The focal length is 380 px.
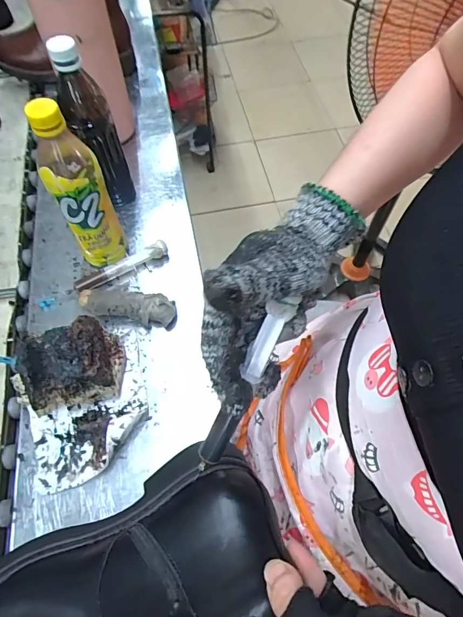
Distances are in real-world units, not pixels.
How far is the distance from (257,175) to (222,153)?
182mm

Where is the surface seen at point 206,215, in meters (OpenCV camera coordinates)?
(-0.100, -0.372, 1.516)

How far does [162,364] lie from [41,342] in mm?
136

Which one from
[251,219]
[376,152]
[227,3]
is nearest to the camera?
[376,152]

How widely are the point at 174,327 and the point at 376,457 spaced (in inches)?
11.88

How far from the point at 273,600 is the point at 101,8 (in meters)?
0.660

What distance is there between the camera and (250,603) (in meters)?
0.221

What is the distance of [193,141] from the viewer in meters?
1.575

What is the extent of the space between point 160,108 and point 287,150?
1147mm

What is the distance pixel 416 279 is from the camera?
0.183 meters

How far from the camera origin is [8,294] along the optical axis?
54.0 centimetres

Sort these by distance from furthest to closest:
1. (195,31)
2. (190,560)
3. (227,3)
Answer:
(227,3)
(195,31)
(190,560)

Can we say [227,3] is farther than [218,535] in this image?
Yes

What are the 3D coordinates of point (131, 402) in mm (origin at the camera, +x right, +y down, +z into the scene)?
(-112, 105, 427)

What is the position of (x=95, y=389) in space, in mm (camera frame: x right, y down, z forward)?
(-143, 85, 398)

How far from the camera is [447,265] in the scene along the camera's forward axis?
0.170 metres

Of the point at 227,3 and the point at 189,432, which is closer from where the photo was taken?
the point at 189,432

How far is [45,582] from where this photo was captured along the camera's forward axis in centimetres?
27.7

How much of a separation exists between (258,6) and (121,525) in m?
2.784

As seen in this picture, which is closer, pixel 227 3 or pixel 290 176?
pixel 290 176

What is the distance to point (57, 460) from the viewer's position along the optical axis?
397 millimetres

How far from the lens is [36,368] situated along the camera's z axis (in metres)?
0.370

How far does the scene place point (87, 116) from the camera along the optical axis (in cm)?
48.6
